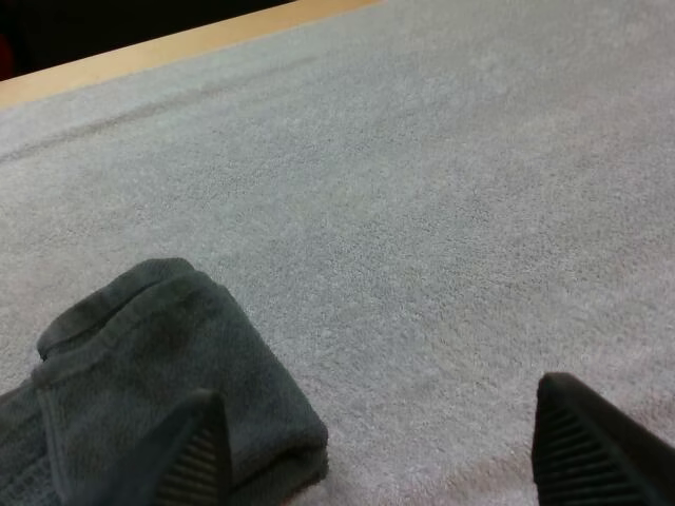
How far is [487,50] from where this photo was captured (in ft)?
1.648

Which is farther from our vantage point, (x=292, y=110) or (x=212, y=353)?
(x=292, y=110)

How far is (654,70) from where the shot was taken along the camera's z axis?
0.461 m

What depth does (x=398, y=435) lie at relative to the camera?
299 mm

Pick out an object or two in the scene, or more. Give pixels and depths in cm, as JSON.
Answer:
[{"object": "towel", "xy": [138, 391], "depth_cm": 30.4}]

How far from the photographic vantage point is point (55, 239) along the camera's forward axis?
40.1 centimetres

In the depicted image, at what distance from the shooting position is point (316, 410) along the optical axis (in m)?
0.308

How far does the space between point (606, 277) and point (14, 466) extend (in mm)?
308

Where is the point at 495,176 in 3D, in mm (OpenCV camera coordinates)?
(92, -56, 412)

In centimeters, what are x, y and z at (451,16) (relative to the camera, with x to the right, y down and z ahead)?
(8.5, -20.7, 54.1)

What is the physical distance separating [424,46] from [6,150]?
0.324 meters

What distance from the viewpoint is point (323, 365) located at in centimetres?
32.6

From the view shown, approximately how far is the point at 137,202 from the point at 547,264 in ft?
0.848

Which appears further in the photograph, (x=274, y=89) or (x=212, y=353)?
(x=274, y=89)

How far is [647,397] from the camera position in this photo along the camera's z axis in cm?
29.6

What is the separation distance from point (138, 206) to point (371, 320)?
178 mm

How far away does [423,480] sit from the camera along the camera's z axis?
28.4cm
